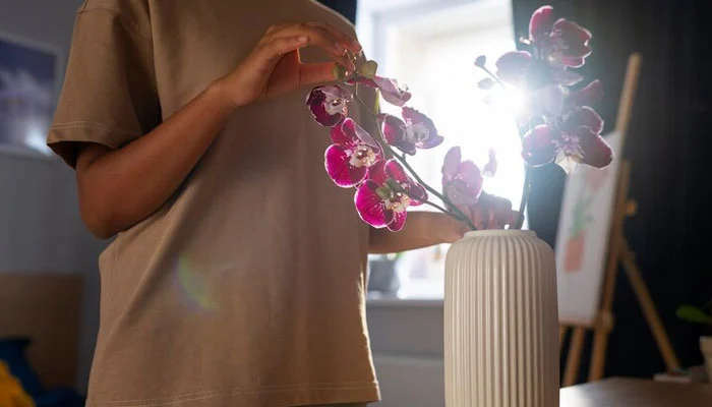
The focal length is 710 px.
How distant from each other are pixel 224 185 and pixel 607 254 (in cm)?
180

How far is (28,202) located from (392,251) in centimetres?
329

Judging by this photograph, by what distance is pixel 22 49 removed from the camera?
379cm

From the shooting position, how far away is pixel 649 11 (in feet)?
8.73

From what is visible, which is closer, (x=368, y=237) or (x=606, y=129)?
(x=368, y=237)

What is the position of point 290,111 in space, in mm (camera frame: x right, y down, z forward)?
(-88, -123, 951)

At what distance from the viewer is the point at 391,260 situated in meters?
3.44

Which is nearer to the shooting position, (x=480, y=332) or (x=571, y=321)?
(x=480, y=332)

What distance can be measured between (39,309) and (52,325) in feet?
0.40

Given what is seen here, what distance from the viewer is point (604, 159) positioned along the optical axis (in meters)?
0.70

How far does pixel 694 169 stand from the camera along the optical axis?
2543 mm

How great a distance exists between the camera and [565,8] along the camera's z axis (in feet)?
9.35

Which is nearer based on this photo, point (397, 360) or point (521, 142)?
point (521, 142)

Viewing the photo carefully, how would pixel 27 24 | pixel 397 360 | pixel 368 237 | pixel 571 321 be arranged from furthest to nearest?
pixel 27 24
pixel 397 360
pixel 571 321
pixel 368 237

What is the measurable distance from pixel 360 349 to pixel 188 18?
493mm

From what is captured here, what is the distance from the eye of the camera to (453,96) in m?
3.45

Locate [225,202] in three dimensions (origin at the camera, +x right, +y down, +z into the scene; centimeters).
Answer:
(-16, 0, 89)

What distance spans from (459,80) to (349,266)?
264 centimetres

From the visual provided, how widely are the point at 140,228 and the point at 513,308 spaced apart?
1.64 feet

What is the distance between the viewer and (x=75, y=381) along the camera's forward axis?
13.0 ft

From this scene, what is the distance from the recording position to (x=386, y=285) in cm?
341

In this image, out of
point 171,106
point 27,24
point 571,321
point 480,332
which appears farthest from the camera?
point 27,24

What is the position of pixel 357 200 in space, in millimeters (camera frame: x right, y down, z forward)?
(1, -2, 673)
